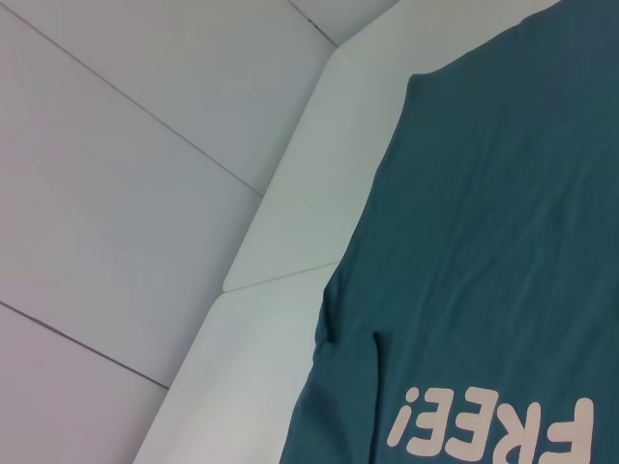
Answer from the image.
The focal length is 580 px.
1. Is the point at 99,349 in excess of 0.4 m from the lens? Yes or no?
Yes.
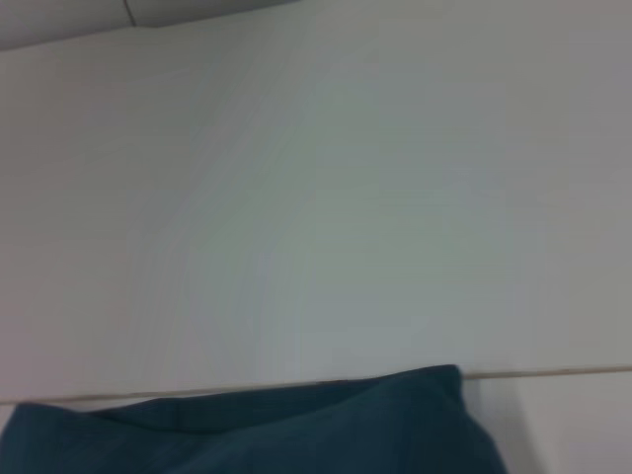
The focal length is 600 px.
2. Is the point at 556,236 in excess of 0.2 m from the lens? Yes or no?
Yes.
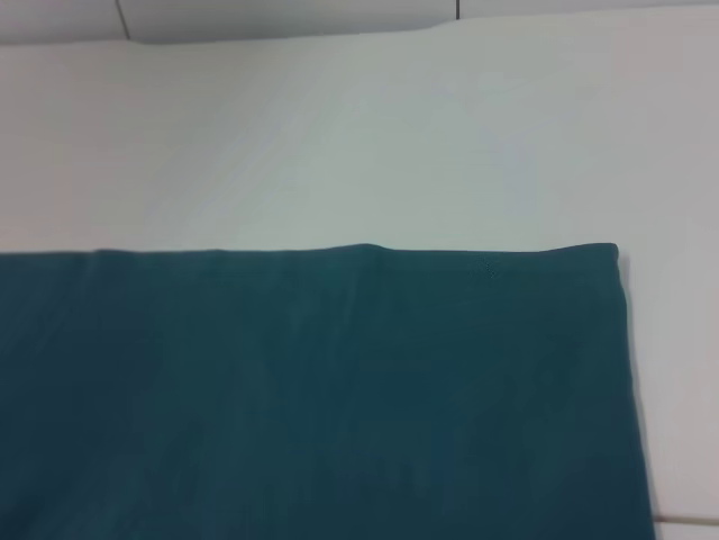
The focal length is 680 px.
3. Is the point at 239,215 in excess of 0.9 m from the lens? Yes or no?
No.
